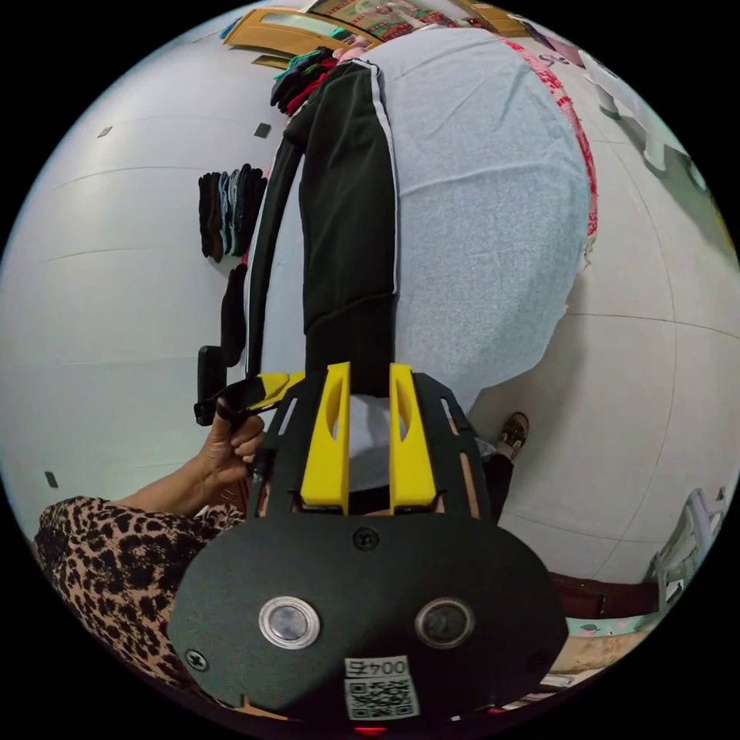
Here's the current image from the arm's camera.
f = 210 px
How much greater is the camera distance to the spot at pixel 380,250 than to the spot at pixel 337,492, in cm? A rough figure will do.
~10 centimetres
how far away is the spot at pixel 345,321 from the camera in this shot
Report lengths in cm. A rough figure will do.
~19 centimetres
What's the extra depth of the spot at pixel 259,351 beyond the spot at pixel 306,464, in cm? A rough figure will do.
~47 centimetres
Say the depth of the spot at pixel 295,469. Report lengths in cm. A rough figure will do.
~7 centimetres
Please tell me the depth of the spot at pixel 445,425 as seen from the camera. Report lengths in cm. A rough figure will do.
~8 centimetres
Can you estimate how far the spot at pixel 345,321 is from the spot at pixel 380,250, in cm? A rough figure will do.
~7 centimetres
